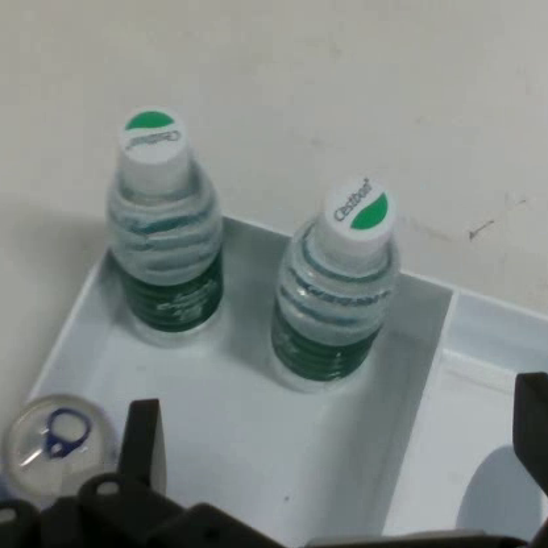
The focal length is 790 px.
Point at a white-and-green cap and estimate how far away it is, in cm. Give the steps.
Position in the image: (154, 157)
Edge pixels: (154, 108), (154, 192)
Span in the image = 192 - 108 = 84 px
True span ≈ 3.7 cm
Distance = focal length · true span / span in the image = 790 · 3.7 / 84 = 34.8 cm
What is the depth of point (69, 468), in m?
0.35
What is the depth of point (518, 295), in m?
0.52
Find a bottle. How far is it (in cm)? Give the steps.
Position in the image: (339, 269)
Edge pixels: (281, 269), (390, 300)
Span in the image = √((390 - 281)² + (300 - 269)²) = 113 px
True span ≈ 5.3 cm
Distance = focal length · true span / span in the image = 790 · 5.3 / 113 = 37.1 cm
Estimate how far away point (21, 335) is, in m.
0.51
